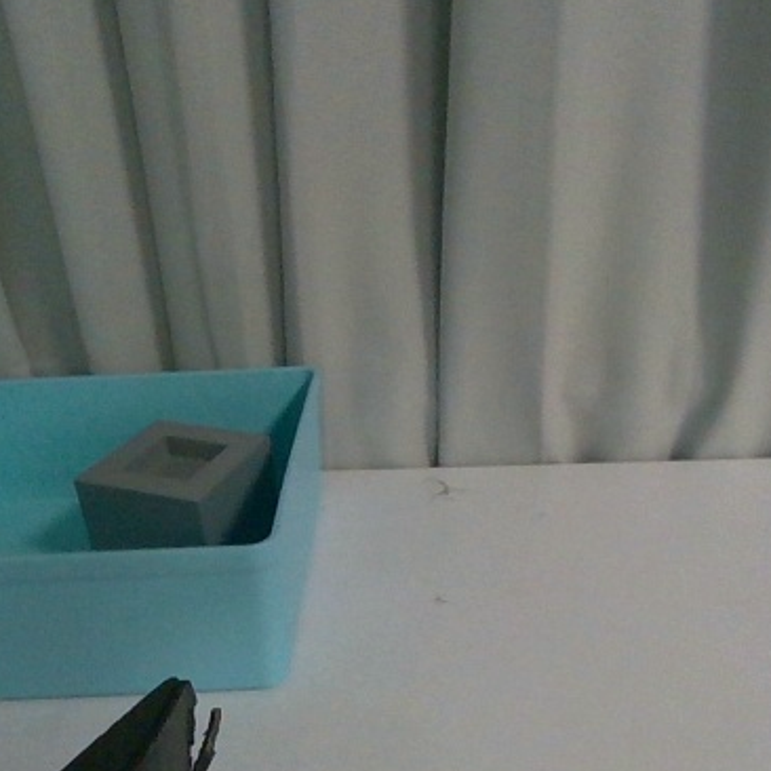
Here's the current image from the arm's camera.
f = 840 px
Robot self-check: advance 0.9m in gripper direction; still short of the square-recess cube near (186, 485)?
1) No
2) Yes
1) No
Relative to the gripper, how far over to the left or right is the square-recess cube near (186, 485)?
1) left 0.16m
2) right 0.16m
1) left 0.16m
